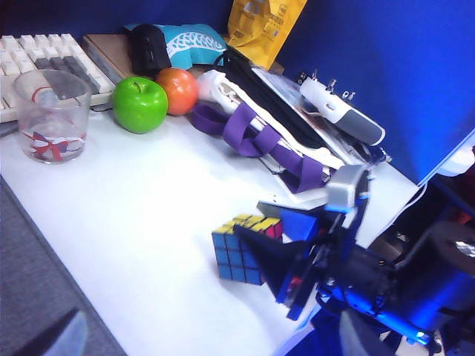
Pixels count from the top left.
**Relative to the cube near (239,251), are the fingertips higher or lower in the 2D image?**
Lower.

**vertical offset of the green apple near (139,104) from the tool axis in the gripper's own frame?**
0.060 m down.

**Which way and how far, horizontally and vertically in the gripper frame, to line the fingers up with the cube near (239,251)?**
0.002 m to the right; 0.164 m down.

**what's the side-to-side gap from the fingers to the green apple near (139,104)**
0.142 m to the left.

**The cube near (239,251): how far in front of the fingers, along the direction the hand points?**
0.214 m.

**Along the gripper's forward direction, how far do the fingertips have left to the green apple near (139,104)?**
0.401 m.

